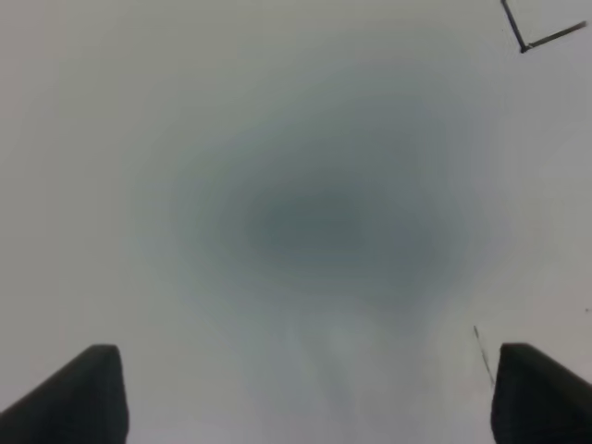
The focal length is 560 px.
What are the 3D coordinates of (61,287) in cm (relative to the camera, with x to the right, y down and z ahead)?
(-15.6, 4.0, 36.9)

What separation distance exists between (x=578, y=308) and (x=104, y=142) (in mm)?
302

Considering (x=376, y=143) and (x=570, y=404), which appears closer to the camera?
(x=570, y=404)

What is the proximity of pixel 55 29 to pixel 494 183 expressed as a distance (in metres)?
0.290

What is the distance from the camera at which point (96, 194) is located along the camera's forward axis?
1.193 ft

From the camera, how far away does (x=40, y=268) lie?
14.60 inches

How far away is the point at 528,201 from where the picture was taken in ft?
1.054

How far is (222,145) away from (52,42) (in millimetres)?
132

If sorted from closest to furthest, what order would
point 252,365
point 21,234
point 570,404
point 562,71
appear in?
1. point 570,404
2. point 562,71
3. point 252,365
4. point 21,234

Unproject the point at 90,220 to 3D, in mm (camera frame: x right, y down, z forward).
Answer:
(-136, -3, 365)

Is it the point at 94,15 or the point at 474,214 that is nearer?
the point at 474,214

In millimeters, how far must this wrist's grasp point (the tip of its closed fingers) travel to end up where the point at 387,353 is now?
222

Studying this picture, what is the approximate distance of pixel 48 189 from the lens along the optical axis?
36.9 centimetres

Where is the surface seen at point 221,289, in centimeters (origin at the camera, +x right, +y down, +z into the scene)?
(-5.0, 4.0, 35.2)

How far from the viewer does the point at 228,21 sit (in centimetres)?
34.6

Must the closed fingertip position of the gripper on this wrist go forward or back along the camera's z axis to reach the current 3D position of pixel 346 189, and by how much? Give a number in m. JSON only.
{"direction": "forward", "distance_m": 0.214}

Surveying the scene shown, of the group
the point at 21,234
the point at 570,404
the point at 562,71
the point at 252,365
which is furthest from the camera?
the point at 21,234

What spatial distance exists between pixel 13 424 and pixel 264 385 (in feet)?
0.869

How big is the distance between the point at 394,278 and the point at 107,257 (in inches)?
7.20

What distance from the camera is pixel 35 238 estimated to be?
0.371m

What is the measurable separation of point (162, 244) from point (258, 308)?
0.242 ft

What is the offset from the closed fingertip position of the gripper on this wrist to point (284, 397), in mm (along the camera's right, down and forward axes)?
(-14, 75, 222)

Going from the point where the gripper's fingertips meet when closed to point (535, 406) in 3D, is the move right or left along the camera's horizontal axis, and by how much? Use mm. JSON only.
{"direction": "right", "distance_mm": 38}

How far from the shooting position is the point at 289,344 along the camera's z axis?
345 millimetres

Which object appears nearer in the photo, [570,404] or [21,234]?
[570,404]

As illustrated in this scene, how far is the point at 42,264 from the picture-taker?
37.1 cm

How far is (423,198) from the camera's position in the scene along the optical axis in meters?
0.331
